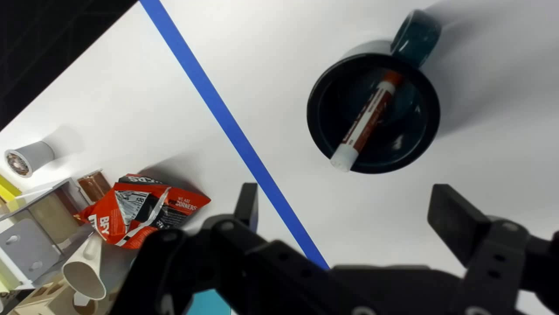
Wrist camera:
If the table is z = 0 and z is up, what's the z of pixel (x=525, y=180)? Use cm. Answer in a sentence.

Its height is 0.0 cm.

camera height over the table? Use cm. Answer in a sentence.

It's 35.0 cm up.

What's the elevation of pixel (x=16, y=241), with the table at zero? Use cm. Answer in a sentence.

Its height is 12.3 cm.

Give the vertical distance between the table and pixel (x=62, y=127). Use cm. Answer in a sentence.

Its height is 0.0 cm.

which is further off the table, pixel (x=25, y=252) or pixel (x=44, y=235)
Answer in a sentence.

Pixel (x=25, y=252) is higher.

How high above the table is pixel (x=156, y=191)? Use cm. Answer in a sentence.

It's 5.0 cm up.

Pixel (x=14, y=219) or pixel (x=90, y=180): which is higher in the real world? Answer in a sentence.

It's pixel (x=14, y=219).

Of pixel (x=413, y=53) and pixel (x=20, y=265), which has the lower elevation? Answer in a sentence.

Pixel (x=413, y=53) is lower.

